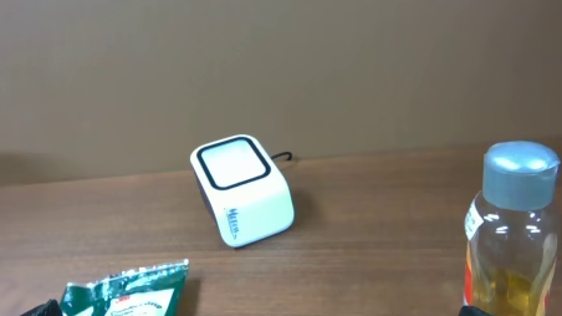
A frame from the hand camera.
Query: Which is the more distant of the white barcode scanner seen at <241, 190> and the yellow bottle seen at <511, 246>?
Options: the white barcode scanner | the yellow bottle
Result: the white barcode scanner
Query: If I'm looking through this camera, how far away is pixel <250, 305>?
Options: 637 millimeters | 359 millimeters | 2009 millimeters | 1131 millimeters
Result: 359 millimeters
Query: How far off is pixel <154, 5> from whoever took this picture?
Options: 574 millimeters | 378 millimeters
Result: 574 millimeters
